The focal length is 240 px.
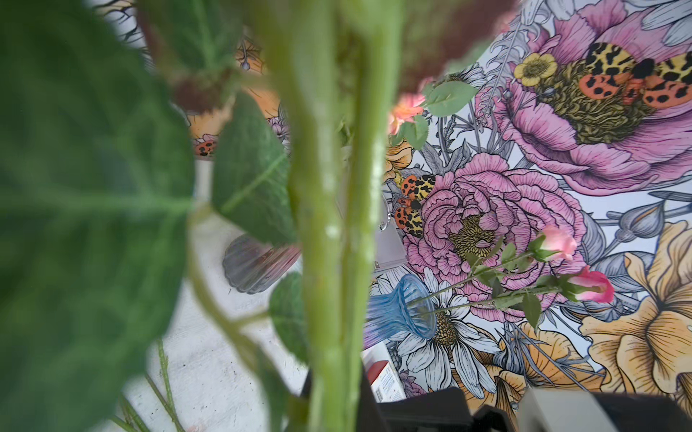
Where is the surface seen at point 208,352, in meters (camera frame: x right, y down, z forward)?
(-0.196, 0.204, 0.368)

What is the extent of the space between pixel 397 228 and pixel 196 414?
552 millimetres

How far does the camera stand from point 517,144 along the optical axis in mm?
511

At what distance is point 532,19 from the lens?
0.48 meters

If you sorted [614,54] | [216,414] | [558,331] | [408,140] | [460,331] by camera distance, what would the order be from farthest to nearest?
[460,331]
[558,331]
[614,54]
[216,414]
[408,140]

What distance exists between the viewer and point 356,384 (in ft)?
0.22

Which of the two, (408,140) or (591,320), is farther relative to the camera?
(591,320)

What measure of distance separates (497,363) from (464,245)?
0.855 ft

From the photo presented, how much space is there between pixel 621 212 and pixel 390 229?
1.356 ft

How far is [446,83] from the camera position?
294 mm

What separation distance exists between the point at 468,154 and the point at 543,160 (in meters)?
0.14

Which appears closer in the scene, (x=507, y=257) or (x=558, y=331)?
(x=507, y=257)

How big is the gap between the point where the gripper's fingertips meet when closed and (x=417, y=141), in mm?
277

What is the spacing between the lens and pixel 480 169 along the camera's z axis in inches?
21.89

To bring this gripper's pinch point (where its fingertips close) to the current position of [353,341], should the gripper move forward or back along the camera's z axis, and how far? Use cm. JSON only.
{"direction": "back", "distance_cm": 1.8}

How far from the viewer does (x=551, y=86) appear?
0.47 meters

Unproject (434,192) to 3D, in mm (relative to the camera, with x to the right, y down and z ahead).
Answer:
(246, -40, 622)

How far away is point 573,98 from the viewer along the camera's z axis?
0.45m

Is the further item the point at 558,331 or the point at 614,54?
the point at 558,331

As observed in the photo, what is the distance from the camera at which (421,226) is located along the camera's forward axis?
0.65 meters

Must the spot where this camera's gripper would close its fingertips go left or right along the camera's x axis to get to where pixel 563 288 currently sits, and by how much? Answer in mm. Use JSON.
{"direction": "right", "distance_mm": 360}

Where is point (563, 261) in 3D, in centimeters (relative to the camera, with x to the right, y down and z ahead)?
(44.3, 9.6, 47.8)

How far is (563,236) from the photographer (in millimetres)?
412

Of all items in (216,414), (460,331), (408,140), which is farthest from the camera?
(460,331)

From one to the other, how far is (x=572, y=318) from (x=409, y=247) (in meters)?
0.34

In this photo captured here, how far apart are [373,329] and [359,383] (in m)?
0.42

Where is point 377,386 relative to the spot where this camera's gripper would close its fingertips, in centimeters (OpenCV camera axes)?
(8.3, 30.0, 41.6)
